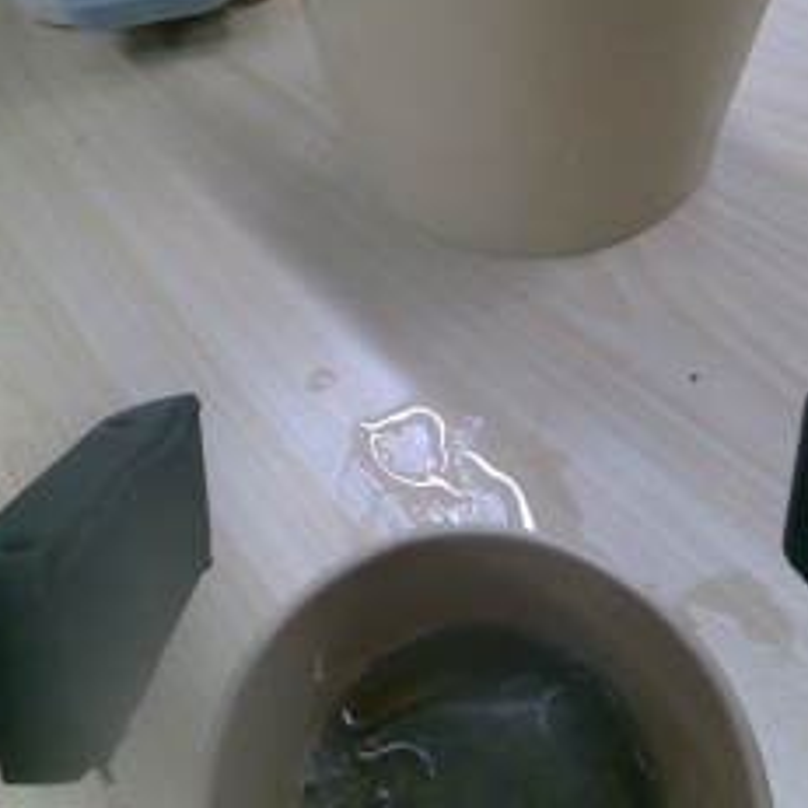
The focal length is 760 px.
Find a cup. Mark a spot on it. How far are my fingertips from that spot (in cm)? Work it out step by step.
Where the fingertips would meet: at (488, 445), depth ≈ 11.2 cm
Cup: at (529, 82), depth ≈ 18.9 cm
Forward = object depth - fingertip depth = 18.9 - 11.2 = 7.7 cm
Right of the fingertips ≈ 1.7 cm
Down from the fingertips ≈ -8.5 cm
Distance = √(forward² + right² + down²) = √(7.7² + 1.7² + (-8.5)²) = 11.6 cm
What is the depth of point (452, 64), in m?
0.19
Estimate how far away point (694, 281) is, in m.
0.24
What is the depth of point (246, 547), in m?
0.20
